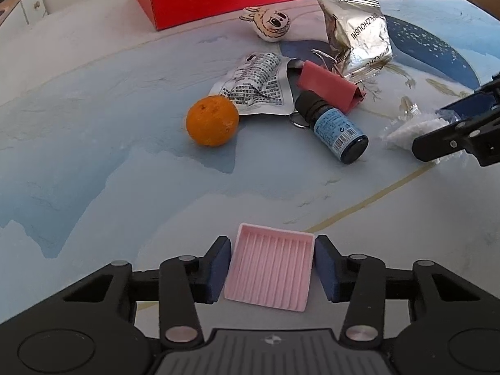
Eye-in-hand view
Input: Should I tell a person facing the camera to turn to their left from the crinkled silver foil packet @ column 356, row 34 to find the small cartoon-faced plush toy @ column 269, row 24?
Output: no
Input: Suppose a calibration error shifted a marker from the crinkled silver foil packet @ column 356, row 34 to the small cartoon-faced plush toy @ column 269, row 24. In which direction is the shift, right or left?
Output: left
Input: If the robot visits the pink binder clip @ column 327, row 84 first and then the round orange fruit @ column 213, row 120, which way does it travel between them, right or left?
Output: left
